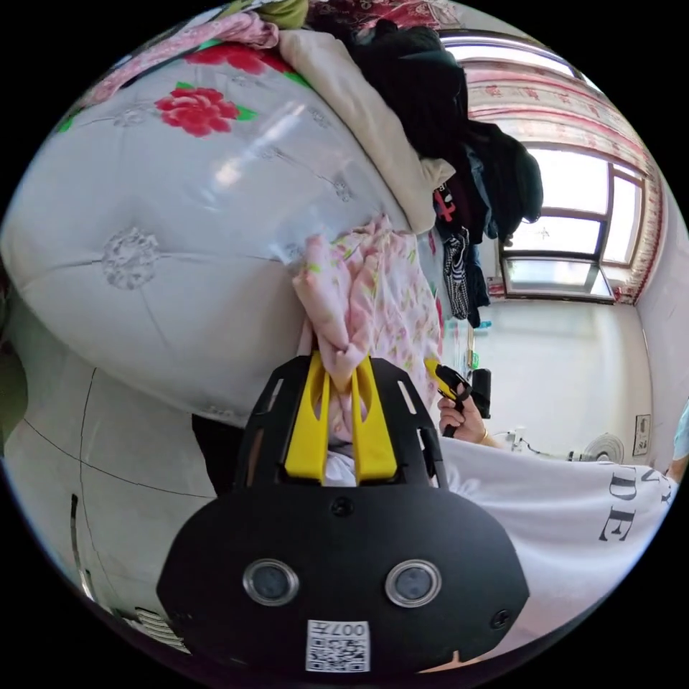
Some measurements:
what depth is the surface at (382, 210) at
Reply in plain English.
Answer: The z-distance from the camera to the surface at (382, 210) is 28.2 centimetres.
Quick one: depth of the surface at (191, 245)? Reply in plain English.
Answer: The surface at (191, 245) has a depth from the camera of 9.0 centimetres.
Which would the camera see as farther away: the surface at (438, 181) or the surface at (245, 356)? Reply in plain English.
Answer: Depth comparison of the surface at (438, 181) and the surface at (245, 356): the farther is the surface at (438, 181).
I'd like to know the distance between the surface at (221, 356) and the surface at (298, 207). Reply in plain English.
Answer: Straight-line distance, the surface at (221, 356) to the surface at (298, 207): 14.3 centimetres.
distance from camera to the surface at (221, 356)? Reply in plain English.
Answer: Relative to the camera, the surface at (221, 356) sits at a depth of 11.6 centimetres.
